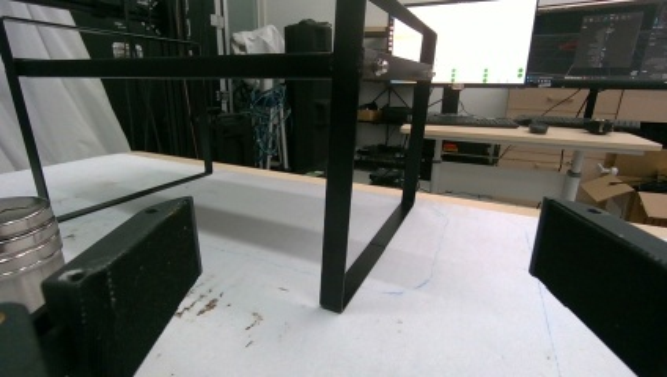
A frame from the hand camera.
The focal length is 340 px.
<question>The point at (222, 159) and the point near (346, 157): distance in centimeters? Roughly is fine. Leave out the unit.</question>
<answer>199</answer>
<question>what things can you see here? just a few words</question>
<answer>black metal frame, shiny metal container, monitors, keyboard, desk, cardboard box</answer>
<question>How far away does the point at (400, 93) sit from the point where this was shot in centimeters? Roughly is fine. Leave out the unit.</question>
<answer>321</answer>
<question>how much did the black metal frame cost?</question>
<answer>can't tell from the photo</answer>
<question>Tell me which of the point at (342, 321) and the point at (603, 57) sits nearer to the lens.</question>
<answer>point at (342, 321)</answer>
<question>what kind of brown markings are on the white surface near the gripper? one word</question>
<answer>stains</answer>
